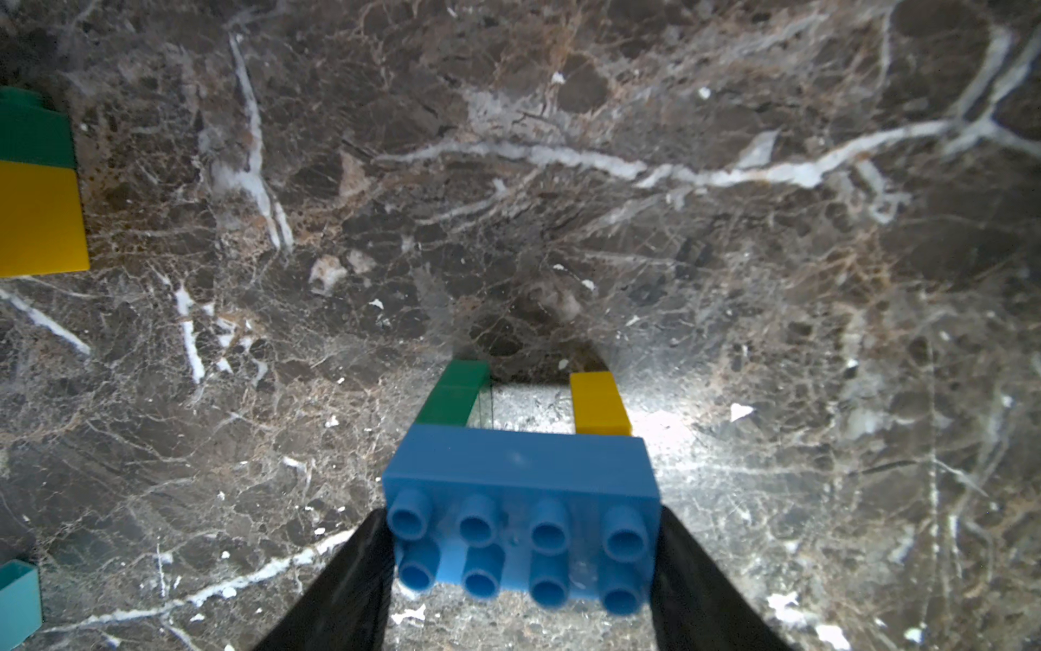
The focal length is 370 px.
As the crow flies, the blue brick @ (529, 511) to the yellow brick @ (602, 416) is 37mm.
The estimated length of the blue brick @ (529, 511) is 60mm.
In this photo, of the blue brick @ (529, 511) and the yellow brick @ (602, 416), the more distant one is the yellow brick.
